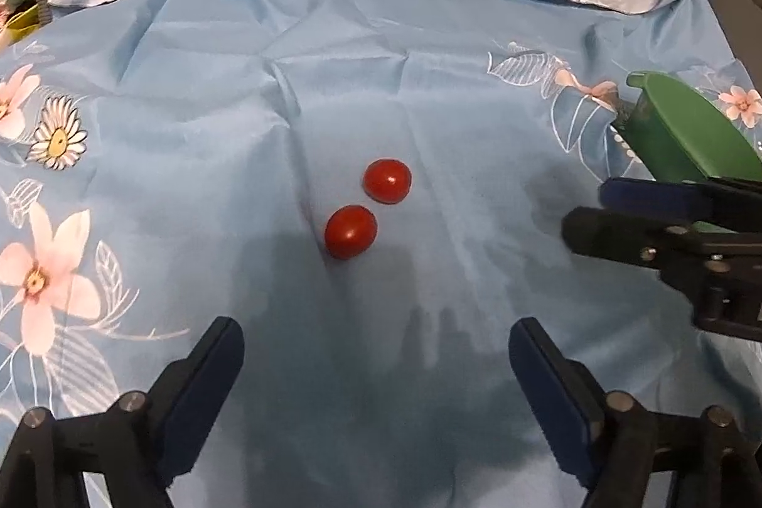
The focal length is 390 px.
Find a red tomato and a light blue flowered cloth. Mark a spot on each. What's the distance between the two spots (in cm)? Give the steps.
Red tomato: pixel (350, 232), depth: about 19.4 cm
Light blue flowered cloth: pixel (145, 173), depth: about 20.4 cm
Difference across the image: about 13.5 cm
Depth difference = 20.4 - 19.4 = 1.0 cm
Straight-line distance = sqrt(difference across the image^2 + depth difference^2) = sqrt(13.5^2 + 1.0^2) = 13.5 cm
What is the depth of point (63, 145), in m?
0.20
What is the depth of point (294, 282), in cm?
18.4
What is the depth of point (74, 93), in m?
0.20
